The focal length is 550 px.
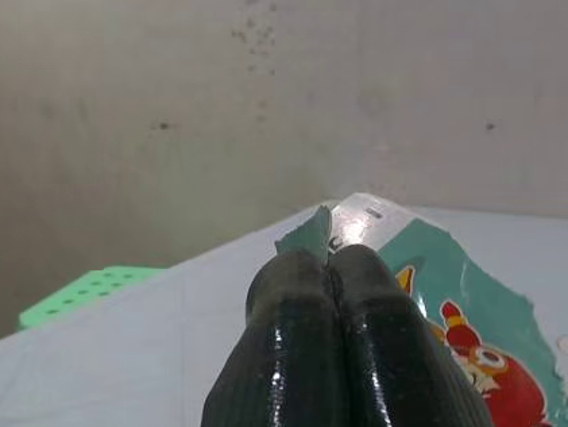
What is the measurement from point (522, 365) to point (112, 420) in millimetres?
258

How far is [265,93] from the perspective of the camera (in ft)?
3.026

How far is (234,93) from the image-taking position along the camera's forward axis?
947 mm

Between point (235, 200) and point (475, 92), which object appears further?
point (235, 200)

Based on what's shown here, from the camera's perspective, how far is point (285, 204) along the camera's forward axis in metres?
0.941

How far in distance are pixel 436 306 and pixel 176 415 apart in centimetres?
23.1

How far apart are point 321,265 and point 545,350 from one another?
6.0cm

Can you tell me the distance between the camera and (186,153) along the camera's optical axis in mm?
1016

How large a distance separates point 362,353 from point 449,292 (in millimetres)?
67

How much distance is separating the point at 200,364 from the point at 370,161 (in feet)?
1.880

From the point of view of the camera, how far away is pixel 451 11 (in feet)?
2.712

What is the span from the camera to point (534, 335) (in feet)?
0.406

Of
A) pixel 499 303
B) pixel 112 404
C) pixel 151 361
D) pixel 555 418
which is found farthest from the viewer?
pixel 151 361

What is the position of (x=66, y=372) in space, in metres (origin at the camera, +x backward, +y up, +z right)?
(-0.358, -0.106, -0.145)

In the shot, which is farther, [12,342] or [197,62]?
[197,62]

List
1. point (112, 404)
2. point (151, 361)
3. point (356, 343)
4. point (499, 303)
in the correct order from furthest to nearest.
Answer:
point (151, 361) > point (112, 404) > point (499, 303) > point (356, 343)

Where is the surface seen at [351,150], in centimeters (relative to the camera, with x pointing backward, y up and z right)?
(-88.1, 10.0, 10.7)

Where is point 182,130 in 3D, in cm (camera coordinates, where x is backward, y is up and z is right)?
(-101.0, 15.3, -18.6)

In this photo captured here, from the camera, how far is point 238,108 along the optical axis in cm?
94.8

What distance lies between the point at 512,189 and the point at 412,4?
31.5 cm

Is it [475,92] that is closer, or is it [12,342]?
[12,342]

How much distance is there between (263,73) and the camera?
3.010 feet

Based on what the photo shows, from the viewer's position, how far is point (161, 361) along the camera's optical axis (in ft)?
1.214
